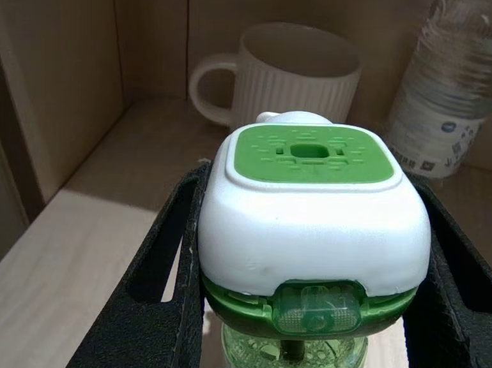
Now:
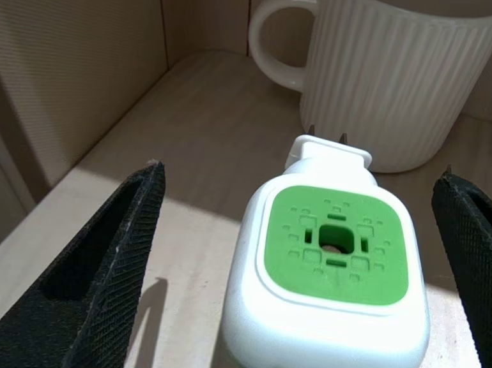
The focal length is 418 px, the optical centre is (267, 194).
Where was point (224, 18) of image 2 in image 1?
[167, 73]
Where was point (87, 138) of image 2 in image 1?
[70, 165]
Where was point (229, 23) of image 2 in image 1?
[171, 76]
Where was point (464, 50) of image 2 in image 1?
[332, 95]
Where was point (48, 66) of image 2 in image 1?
[48, 114]
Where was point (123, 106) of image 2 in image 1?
[93, 141]
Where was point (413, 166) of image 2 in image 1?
hidden
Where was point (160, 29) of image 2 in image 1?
[119, 83]
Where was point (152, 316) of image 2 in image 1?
hidden
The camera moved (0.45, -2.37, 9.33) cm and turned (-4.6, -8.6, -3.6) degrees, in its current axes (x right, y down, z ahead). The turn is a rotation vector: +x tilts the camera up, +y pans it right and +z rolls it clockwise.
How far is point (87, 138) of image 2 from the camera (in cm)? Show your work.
Same point in image 1: (70, 165)
Lens distortion: small
With the camera's turn undone = (70, 165) rotated by (4.6, 8.6, 3.6) degrees = (144, 124)
Disparity in x = 144 - 87 = 57 px
Pixels from centre = 144 - 267 = -123 px
Depth = (focal length * move right - pixels from centre * move ahead) / disparity = (418 * 0.45 - (-123) * 9.33) / 57 = (188.1 - (-1147.59)) / 57 = 1335.69 / 57 = 23.4 cm
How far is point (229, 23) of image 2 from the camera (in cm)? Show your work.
Same point in image 1: (171, 76)
Lens distortion: small
With the camera's turn undone = (171, 76) rotated by (4.6, 8.6, 3.6) degrees = (242, 38)
Disparity in y = 38 - 23 = 15 px
Pixels from centre = 38 - 194 = -156 px
Depth = (focal length * move down - pixels from centre * move ahead) / disparity = (418 * (-2.37) - (-156) * 9.33) / 15 = (-990.66 - (-1455.48)) / 15 = 464.82 / 15 = 31.0 cm
